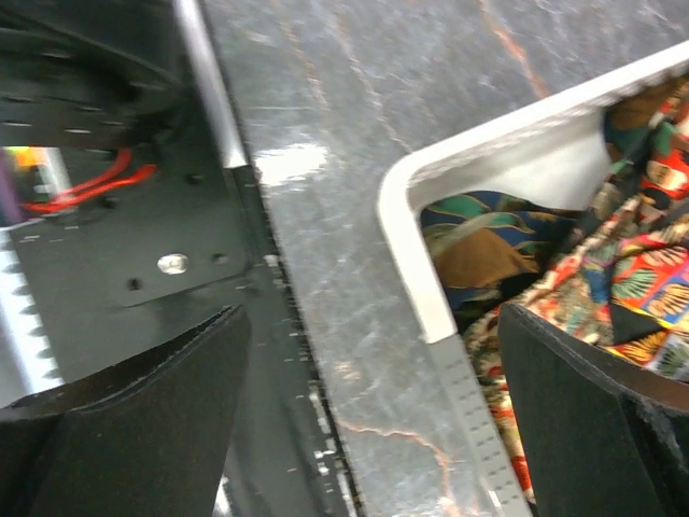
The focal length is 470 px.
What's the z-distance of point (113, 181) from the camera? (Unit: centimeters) Around 22.5 cm.
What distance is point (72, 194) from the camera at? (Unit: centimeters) Around 22.4 cm.
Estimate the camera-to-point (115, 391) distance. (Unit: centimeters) Around 8.2 cm.
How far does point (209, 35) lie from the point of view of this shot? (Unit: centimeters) Around 23.4 cm.
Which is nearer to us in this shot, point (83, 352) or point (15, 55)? Point (15, 55).
